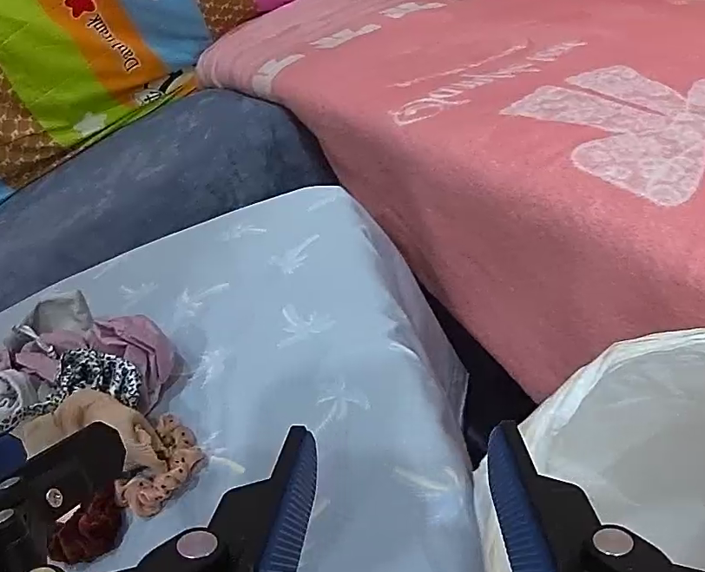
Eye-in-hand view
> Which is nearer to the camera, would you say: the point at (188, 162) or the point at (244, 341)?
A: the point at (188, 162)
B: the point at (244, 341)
B
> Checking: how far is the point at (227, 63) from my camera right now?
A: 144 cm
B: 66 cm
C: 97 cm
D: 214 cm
C
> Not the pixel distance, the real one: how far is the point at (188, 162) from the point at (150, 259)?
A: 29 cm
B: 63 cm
A
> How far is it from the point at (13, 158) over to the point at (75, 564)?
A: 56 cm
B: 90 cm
B
